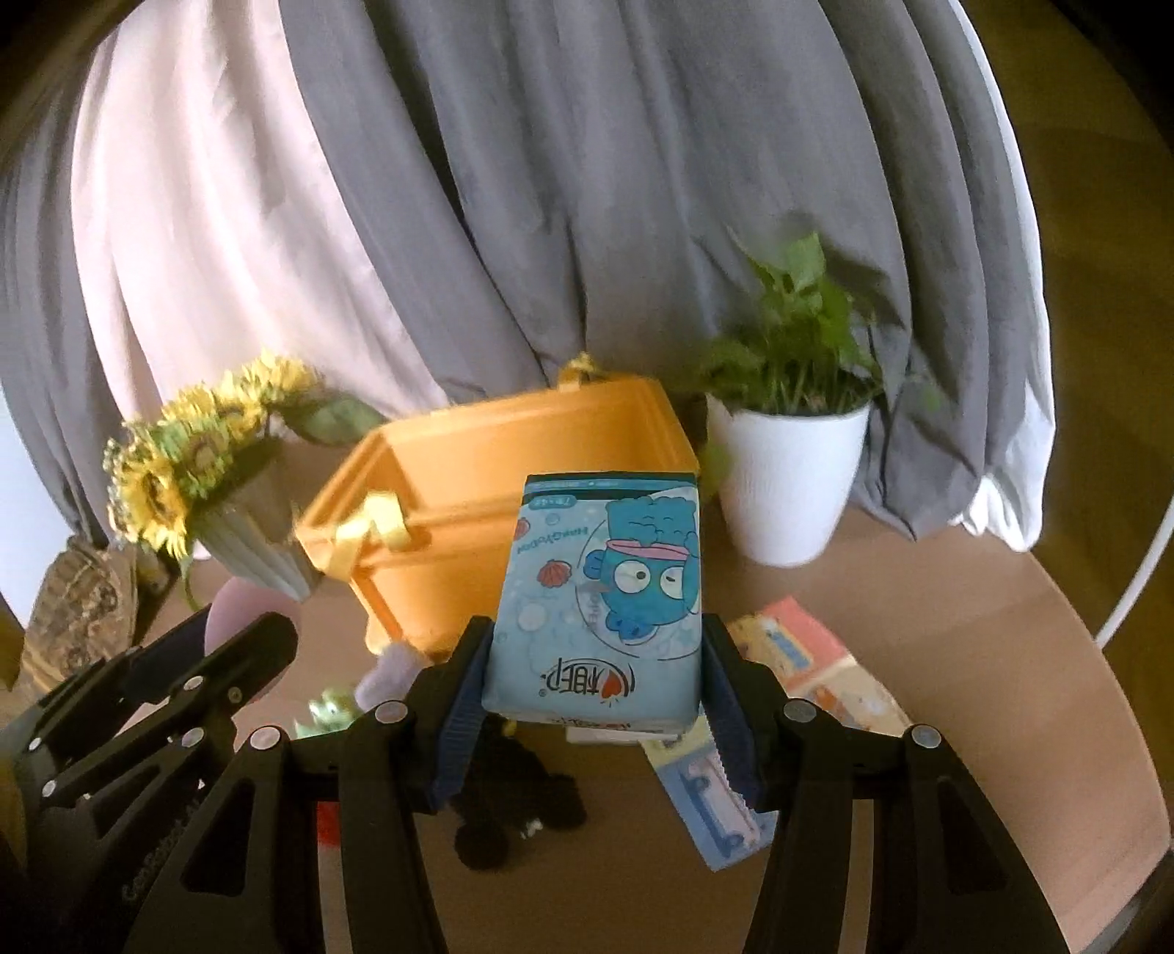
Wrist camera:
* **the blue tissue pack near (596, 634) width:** 4.8 cm.
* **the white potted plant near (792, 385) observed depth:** 33.1 cm.
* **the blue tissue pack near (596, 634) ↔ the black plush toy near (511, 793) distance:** 18.5 cm.
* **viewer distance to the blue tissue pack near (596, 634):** 9.9 cm.
